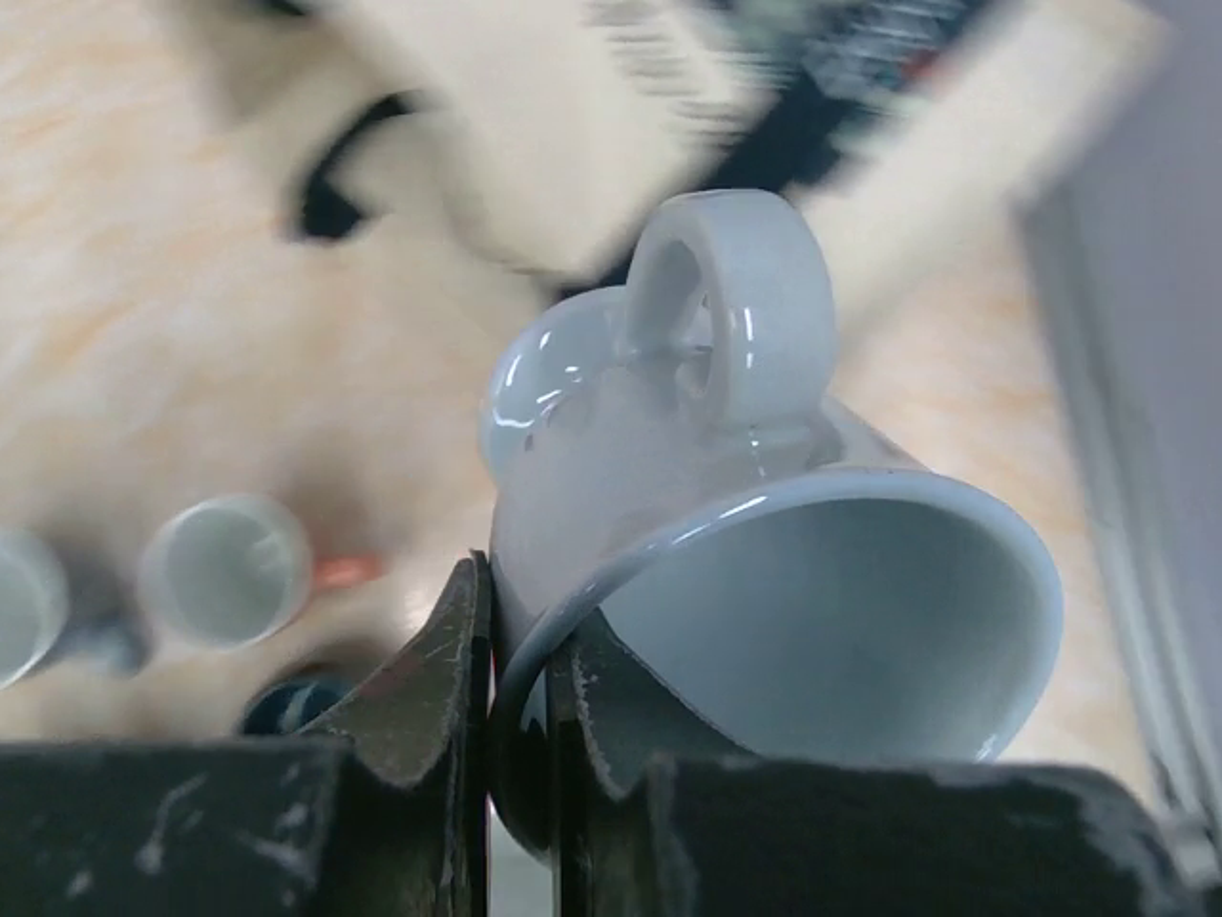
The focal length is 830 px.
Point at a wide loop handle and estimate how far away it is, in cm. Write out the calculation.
Location: (726, 253)
Edge pixels: (728, 191), (728, 426)
Span in pixels = 426 - 191 = 235 px
Actual span ≈ 2.9 cm
Distance from the camera = focal length × actual span / span in pixels = 830 × 2.9 / 235 = 10.2 cm
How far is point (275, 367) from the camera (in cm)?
46.2
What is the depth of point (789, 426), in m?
0.107
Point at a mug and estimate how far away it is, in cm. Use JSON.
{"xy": [827, 591], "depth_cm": 15.2}
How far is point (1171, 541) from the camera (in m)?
0.458
